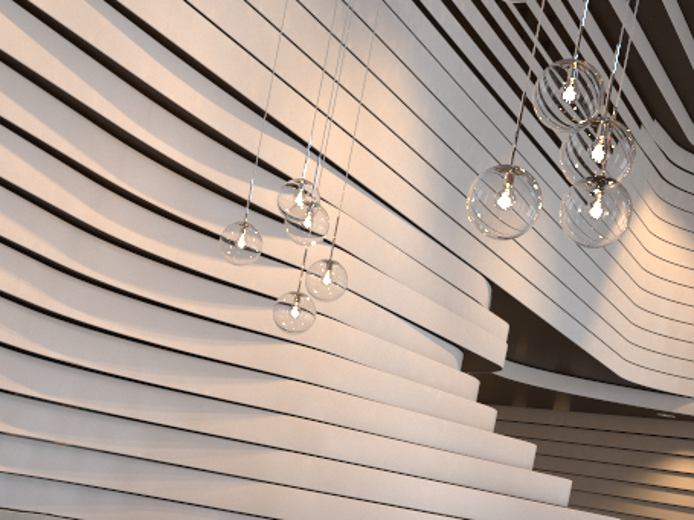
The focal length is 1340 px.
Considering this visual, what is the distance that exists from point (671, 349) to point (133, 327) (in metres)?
8.92

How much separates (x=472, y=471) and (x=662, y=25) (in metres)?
5.18

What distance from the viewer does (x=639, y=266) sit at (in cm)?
1352

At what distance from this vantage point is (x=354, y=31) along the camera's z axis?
698 cm

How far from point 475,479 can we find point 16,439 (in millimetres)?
2848

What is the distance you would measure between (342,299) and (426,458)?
104 centimetres

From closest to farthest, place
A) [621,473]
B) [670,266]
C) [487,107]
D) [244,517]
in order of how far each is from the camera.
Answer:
[244,517]
[487,107]
[670,266]
[621,473]

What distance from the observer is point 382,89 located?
290 inches

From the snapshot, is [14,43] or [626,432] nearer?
[14,43]

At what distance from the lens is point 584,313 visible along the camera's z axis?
11.8 m

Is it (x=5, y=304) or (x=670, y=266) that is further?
(x=670, y=266)

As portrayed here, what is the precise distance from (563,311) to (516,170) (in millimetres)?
8199

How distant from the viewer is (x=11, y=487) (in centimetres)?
619

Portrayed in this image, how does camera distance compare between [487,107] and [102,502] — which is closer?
[102,502]

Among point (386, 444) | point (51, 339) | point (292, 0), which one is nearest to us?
point (51, 339)

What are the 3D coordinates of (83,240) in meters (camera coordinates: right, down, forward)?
(-1.10, -0.09, 5.67)

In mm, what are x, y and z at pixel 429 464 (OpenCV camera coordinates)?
(464, 1129, 7491)

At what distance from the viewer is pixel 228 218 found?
20.9 ft

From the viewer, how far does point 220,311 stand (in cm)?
652

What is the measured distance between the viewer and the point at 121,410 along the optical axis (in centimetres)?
635

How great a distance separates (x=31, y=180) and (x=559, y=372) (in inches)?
383

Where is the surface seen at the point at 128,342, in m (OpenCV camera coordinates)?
(-1.02, 0.38, 6.28)

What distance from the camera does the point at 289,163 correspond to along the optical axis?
655cm
